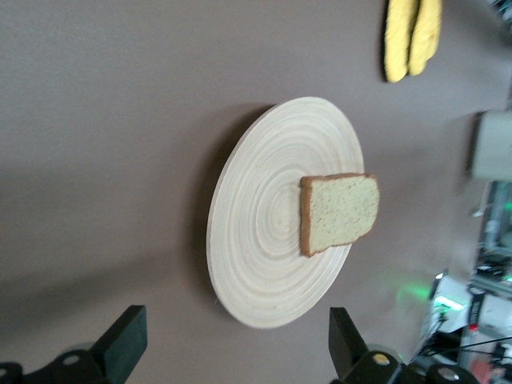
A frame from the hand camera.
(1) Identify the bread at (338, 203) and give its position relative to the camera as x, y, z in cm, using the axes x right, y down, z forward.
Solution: (11.6, 1.2, 45.0)
